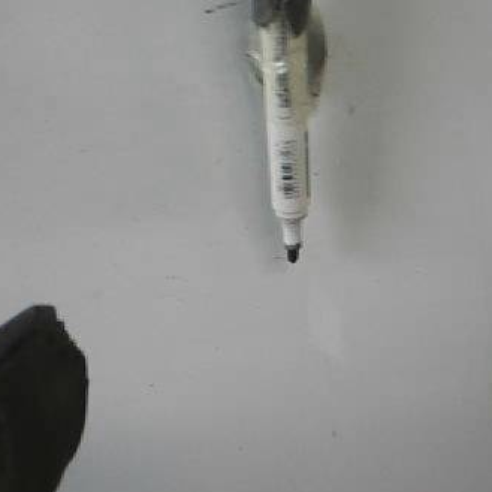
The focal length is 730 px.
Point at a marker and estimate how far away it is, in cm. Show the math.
Pixel: (287, 47)
Edge pixels: (257, 78), (320, 78)
Apparent size = 320 - 257 = 63 px
Real size ≈ 2.3 cm
Distance from the camera = focal length × real size / apparent size = 730 × 2.3 / 63 = 26.7 cm
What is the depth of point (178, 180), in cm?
29.5
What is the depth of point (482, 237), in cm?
31.9
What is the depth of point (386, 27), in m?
0.279
